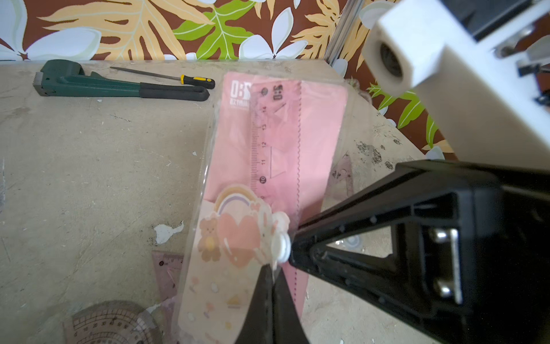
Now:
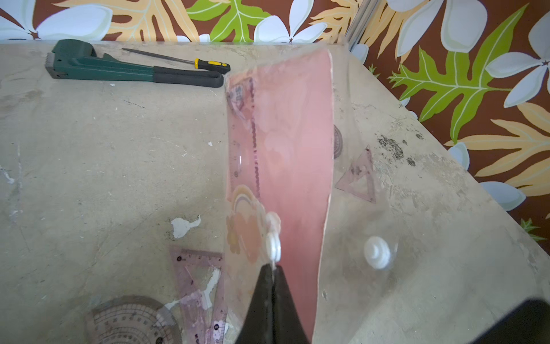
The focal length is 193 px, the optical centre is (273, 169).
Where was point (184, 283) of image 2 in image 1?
[166, 287]
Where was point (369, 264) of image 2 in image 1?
hidden
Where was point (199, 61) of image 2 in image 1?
[185, 77]
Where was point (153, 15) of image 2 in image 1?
[141, 36]
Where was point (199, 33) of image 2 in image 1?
[186, 51]
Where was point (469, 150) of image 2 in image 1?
[445, 153]
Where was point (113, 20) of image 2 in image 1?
[102, 41]
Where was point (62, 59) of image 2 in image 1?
[50, 77]
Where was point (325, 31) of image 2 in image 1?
[306, 48]
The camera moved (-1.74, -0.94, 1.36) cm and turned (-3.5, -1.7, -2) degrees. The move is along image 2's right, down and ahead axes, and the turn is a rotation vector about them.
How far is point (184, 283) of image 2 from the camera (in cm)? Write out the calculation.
Same point in image 1: (166, 287)
Lens distortion: small, but non-square pixels can throw off triangulation
Depth ≈ 18.3 cm
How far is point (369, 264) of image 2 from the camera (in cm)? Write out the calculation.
Same point in image 1: hidden, so can't triangulate
Depth ≈ 24.3 cm
